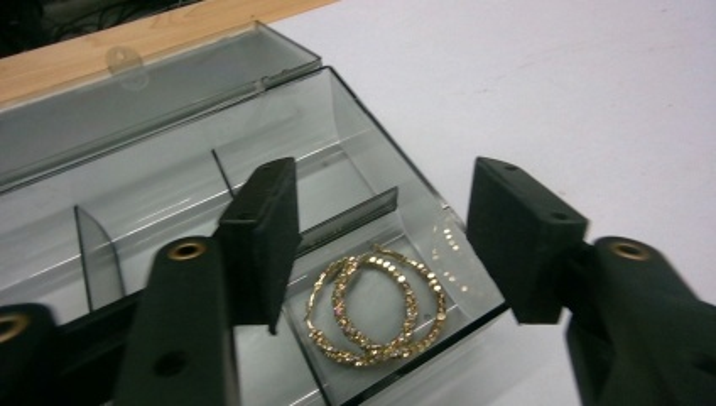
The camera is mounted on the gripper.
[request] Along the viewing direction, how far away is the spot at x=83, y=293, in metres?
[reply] 0.158 m
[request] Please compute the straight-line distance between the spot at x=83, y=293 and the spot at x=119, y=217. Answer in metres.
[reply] 0.036 m
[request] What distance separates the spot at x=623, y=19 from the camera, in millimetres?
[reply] 260 mm
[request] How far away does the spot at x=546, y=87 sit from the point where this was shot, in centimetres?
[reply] 22.2 cm
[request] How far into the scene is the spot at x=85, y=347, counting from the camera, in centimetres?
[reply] 6.3 cm
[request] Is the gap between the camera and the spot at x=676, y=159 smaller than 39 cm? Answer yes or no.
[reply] Yes
